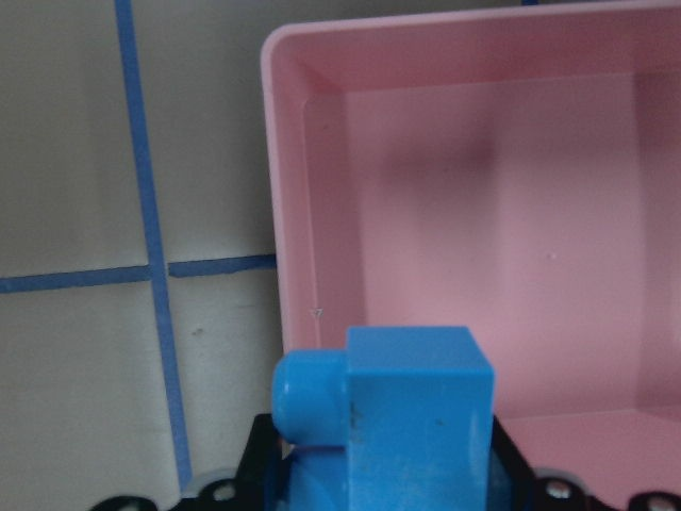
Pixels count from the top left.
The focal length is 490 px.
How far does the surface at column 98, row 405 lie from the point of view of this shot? 33.5 cm
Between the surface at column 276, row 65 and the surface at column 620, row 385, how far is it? 30.3 cm
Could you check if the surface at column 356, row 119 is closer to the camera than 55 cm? yes
